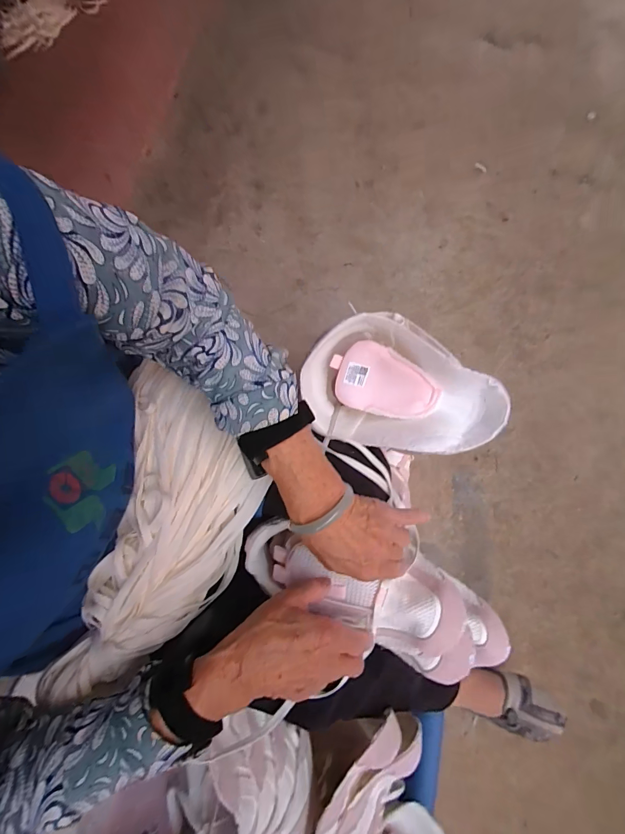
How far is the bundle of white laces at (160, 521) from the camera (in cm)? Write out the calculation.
Endpoints: (151, 361), (47, 704)
True span ~ 36.0 cm
Span in the image = sqrt((151 - 47)**2 + (704 - 361)**2) = 358 px
Focal length ~ 380 px
Distance = focal length * true span / span in the image = 380 * 36.0 / 358 = 38.2 cm
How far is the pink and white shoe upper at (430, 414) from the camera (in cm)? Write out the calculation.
Endpoints: (301, 367), (510, 410)
True span ~ 24.4 cm
Span in the image = sqrt((510 - 301)**2 + (410 - 367)**2) = 213 px
Distance = focal length * true span / span in the image = 380 * 24.4 / 213 = 43.5 cm
